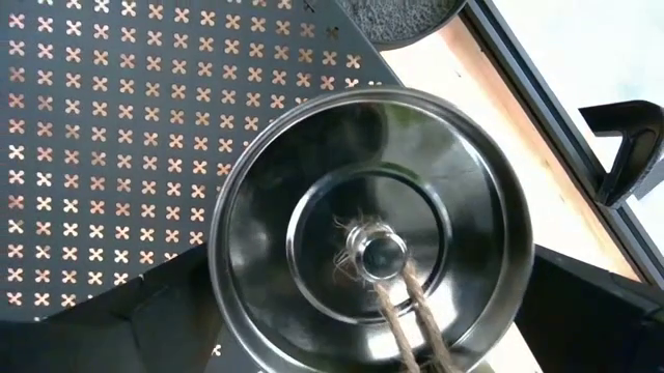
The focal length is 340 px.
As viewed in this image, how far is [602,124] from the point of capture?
12.84 inches

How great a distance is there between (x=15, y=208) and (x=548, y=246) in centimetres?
39.4

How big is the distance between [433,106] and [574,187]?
318 millimetres

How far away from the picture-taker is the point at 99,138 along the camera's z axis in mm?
151

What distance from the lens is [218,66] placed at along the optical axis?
0.154 meters

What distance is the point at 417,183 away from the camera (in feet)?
0.287

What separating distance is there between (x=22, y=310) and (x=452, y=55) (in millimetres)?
336

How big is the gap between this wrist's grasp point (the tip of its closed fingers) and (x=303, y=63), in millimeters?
94

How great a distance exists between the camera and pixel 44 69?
0.480 feet

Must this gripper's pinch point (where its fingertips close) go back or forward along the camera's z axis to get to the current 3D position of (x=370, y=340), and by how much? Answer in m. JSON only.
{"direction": "back", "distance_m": 0.020}

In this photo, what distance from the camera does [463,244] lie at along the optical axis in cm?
9.0

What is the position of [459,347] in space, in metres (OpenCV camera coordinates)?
(0.031, 0.042, 0.087)

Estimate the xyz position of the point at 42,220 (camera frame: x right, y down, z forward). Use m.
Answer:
(-0.135, 0.015, 0.152)

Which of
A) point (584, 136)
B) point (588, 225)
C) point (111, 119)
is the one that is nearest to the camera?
point (111, 119)

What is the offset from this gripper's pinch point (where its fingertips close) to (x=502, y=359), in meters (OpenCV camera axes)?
(0.154, 0.153, 0.225)

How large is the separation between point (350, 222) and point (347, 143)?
0.020m

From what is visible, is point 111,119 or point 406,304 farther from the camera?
point 111,119

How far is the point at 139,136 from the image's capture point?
153mm

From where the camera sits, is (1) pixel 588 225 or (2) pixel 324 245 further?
(1) pixel 588 225

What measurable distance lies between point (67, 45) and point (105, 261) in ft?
0.323

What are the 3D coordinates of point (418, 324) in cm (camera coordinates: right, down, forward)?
(2.1, 3.5, 8.6)

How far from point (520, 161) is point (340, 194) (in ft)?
0.936

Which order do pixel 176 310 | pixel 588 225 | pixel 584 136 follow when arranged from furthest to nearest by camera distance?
pixel 588 225 → pixel 584 136 → pixel 176 310

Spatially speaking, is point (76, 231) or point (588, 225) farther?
point (588, 225)

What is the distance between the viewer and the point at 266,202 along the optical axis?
84 millimetres

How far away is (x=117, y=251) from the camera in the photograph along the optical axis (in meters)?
0.156

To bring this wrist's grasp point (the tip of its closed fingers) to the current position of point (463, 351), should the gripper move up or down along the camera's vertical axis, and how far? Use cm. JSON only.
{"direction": "down", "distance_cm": 2.4}
